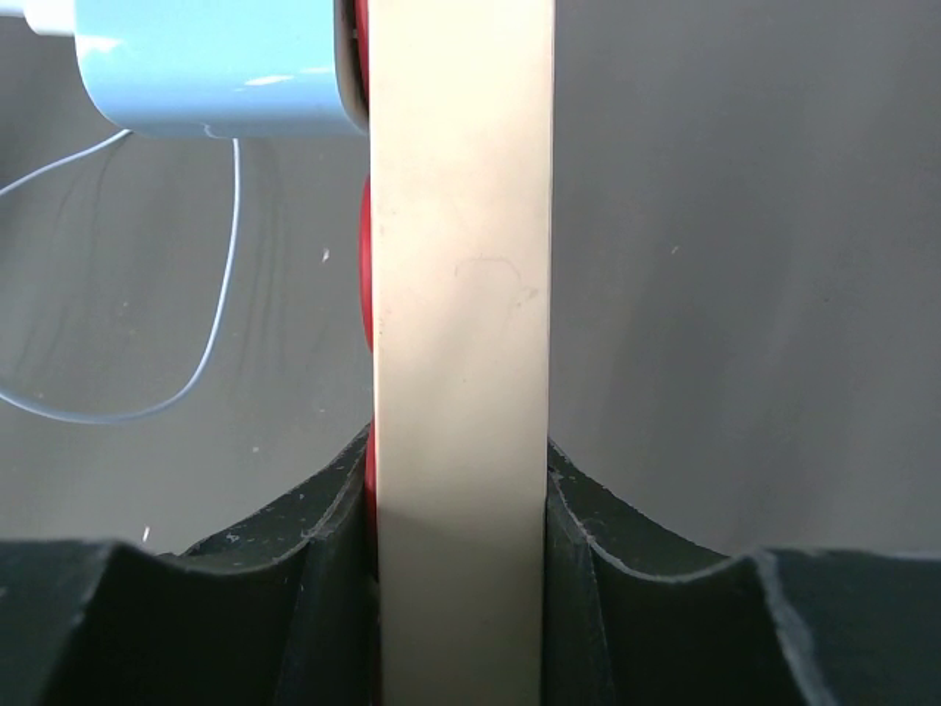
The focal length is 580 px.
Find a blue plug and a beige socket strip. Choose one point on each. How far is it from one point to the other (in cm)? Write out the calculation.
Blue plug: at (206, 66), depth ≈ 8.9 cm
Beige socket strip: at (460, 265), depth ≈ 9.0 cm
Gap in the image plane ≈ 5.1 cm
Depth gap = 9.0 - 8.9 = 0.1 cm
Straight-line distance = √(gap in the image plane² + depth gap²) = √(5.1² + 0.1²) = 5.1 cm
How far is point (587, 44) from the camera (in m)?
0.26
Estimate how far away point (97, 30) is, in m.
0.09
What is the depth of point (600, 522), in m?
0.09
